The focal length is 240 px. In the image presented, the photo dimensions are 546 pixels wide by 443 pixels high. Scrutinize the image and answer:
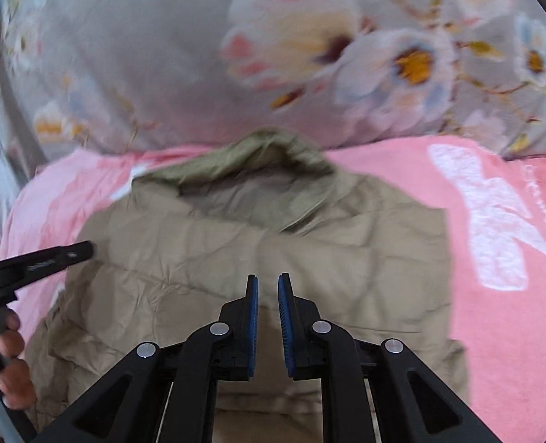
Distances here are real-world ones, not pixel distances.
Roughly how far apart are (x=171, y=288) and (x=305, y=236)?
13.5 cm

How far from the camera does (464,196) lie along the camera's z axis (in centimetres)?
25.8

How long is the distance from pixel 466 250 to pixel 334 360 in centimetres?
25.0

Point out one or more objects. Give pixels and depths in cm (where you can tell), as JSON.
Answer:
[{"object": "flowered sheet", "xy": [149, 64], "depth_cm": 25.4}, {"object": "pink blanket", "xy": [492, 273]}, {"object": "jacket", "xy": [264, 243], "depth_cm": 21.4}]

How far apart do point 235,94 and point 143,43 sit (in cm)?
16.5

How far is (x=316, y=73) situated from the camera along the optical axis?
26.0 cm

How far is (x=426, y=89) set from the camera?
26.5 centimetres

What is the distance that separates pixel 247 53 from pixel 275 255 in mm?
243

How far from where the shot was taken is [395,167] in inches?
12.39

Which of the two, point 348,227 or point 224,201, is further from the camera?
point 224,201

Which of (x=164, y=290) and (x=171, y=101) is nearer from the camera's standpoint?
(x=164, y=290)

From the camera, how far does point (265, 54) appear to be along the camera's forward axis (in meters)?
0.240

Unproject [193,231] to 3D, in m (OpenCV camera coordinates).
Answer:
(-0.082, 0.010, 0.236)

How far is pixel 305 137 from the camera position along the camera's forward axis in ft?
1.206

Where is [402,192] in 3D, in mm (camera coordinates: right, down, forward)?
(142, -32, 231)

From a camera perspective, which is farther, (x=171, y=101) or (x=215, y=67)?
(x=171, y=101)

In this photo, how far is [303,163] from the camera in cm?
23.8

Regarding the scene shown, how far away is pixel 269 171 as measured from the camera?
289 millimetres
